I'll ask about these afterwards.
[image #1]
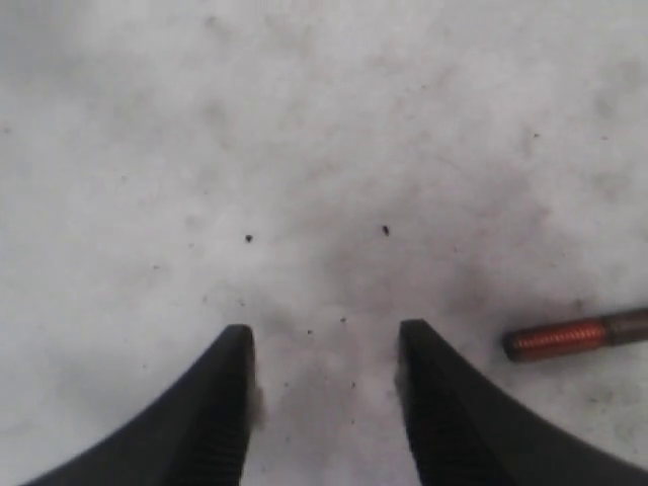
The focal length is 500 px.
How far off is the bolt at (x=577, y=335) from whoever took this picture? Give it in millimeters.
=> ~149 mm
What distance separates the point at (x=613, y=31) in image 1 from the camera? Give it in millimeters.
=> ~135 mm
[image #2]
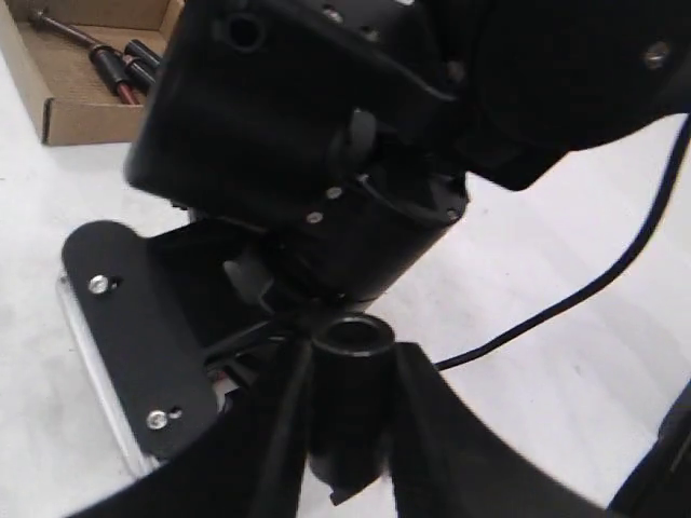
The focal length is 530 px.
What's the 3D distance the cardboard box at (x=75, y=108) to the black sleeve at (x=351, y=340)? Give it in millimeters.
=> ~313 mm
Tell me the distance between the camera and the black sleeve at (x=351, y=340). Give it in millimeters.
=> ~113 mm
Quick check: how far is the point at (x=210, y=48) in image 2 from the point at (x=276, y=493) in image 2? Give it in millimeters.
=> ~94 mm
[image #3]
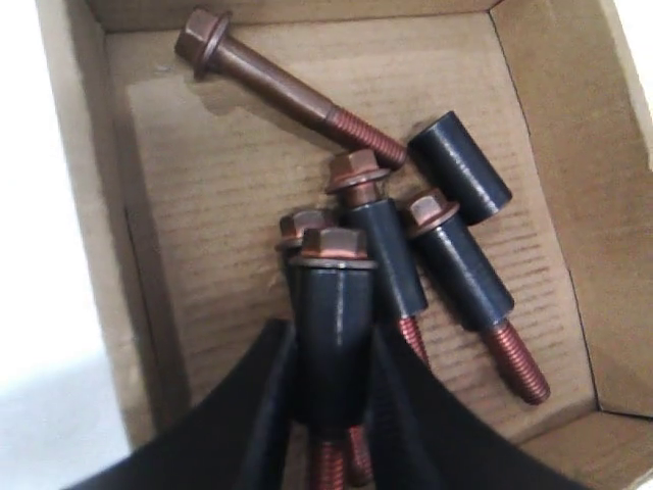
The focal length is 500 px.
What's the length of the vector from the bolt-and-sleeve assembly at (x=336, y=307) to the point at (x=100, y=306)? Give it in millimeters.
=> ~46 mm
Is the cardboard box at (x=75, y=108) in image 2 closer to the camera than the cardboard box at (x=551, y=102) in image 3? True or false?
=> false
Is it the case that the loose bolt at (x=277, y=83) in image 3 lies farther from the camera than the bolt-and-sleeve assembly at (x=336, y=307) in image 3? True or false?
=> true
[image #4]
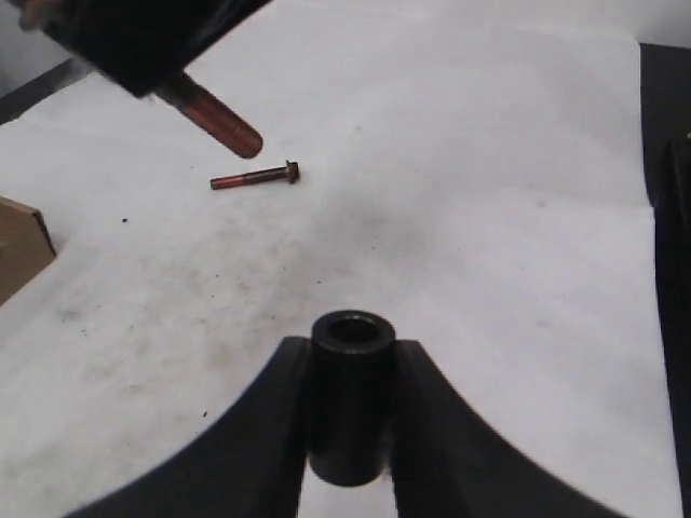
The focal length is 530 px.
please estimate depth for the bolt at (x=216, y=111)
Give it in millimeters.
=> ~148 mm
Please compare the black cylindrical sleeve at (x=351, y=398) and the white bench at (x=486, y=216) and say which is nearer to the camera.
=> the black cylindrical sleeve
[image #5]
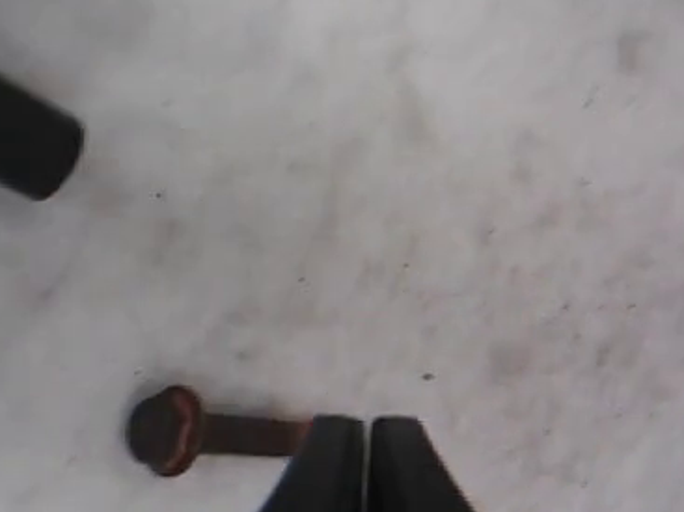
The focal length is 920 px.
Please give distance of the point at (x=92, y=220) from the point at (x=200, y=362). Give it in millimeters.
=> ~47 mm
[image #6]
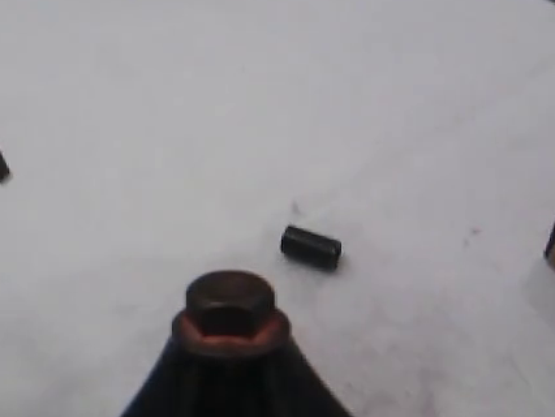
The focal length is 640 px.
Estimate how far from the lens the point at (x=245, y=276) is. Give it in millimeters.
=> ~114 mm
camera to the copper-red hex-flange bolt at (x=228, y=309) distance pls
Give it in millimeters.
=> ~106 mm
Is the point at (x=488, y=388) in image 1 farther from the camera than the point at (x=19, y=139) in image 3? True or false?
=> false
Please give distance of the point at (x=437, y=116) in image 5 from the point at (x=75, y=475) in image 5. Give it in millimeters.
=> ~131 mm
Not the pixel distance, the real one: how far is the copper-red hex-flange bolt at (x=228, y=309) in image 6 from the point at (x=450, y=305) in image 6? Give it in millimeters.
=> ~271 mm
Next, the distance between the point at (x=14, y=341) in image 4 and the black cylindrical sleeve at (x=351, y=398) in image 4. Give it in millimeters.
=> ~305 mm
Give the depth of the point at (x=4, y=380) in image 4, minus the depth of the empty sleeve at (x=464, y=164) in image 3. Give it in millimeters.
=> 162 mm
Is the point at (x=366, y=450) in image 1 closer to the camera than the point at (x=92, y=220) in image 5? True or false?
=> true
